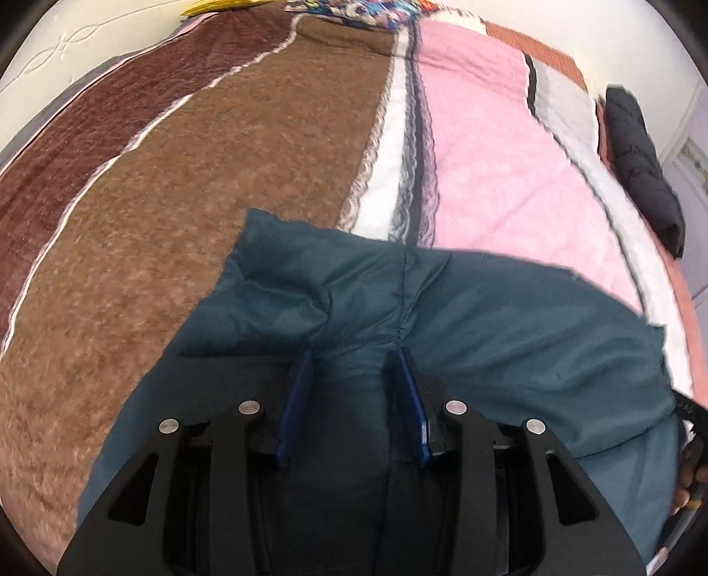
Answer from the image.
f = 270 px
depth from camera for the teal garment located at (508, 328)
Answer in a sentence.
The z-distance from the camera to the teal garment located at (508, 328) is 140 mm.
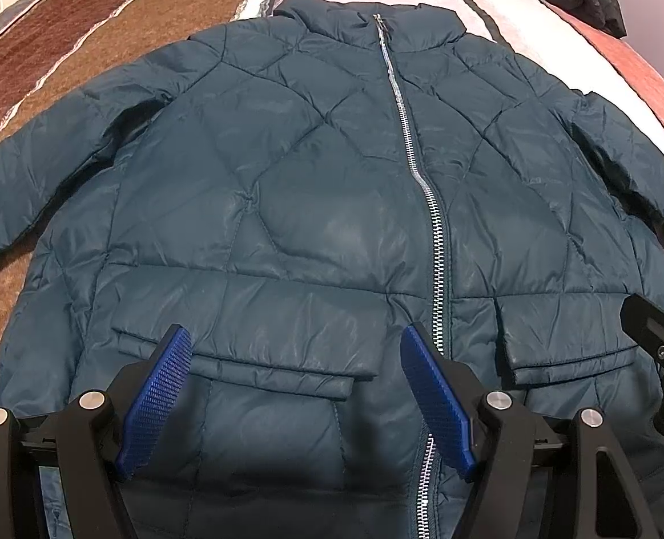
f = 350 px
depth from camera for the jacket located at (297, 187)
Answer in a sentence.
The z-distance from the camera to the jacket located at (297, 187) is 206 mm.
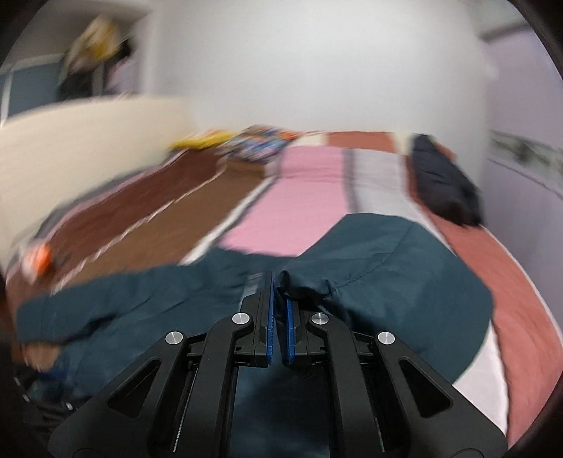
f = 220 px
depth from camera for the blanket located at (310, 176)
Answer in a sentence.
The z-distance from the camera to the blanket located at (310, 176) is 1083 mm.
